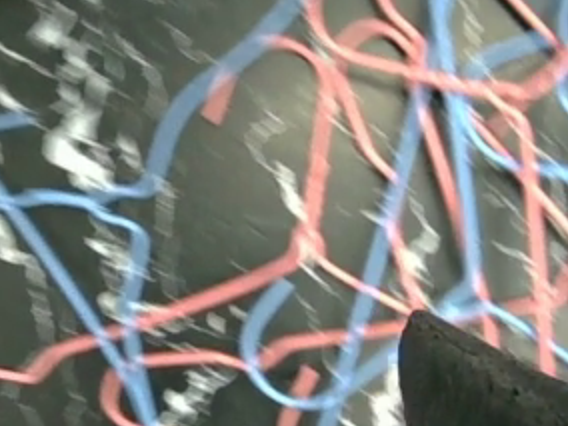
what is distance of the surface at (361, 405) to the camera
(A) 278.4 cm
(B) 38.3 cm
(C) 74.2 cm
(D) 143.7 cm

B

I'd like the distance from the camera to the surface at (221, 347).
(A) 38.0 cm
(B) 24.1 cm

A

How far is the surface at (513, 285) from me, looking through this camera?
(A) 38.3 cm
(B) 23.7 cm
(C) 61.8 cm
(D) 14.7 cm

A

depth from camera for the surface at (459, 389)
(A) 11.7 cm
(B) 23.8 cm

A

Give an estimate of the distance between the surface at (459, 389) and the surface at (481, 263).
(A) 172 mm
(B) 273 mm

B

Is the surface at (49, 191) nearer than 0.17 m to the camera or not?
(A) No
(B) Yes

A

